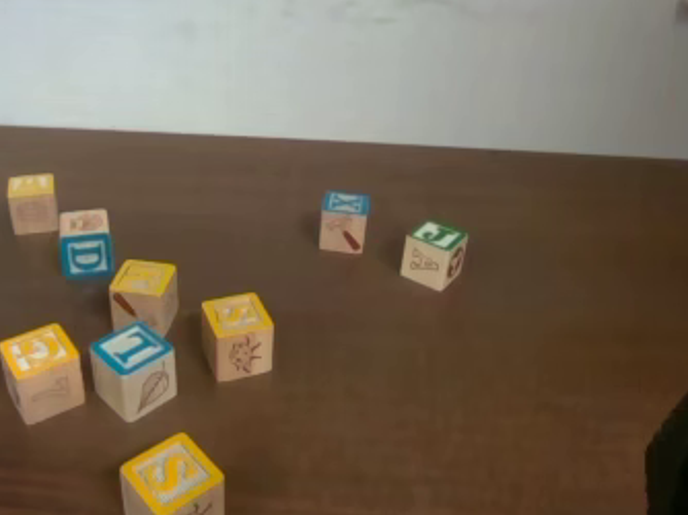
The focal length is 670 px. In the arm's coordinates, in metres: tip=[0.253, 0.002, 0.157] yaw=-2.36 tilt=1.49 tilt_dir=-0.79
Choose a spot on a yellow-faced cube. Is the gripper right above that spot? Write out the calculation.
Yellow-faced cube: at (172, 483)
Where the gripper would land: below the picture
Offset right in the picture: about -0.036 m
Offset up in the picture: about 0.107 m
Picture right, in the arm's axes = (cos(yaw), sin(yaw)) = (cos(-2.36), sin(-2.36)) = (-0.710, -0.704)
Picture up, in the arm's axes = (-sin(yaw), cos(yaw)) = (0.704, -0.710)
Move = offset right * picture right + offset up * picture up = -0.036 * (-0.710, -0.704) + 0.107 * (0.704, -0.710) = (0.101, -0.051) m
New position = tip + move = (0.253, 0.002) + (0.101, -0.051) = (0.354, -0.049) m
Length of the move = sqrt(0.101^2 + (-0.051)^2) = 0.113 m
Lined up (within 0.02 m)? 0.113 >= 0.02, so no
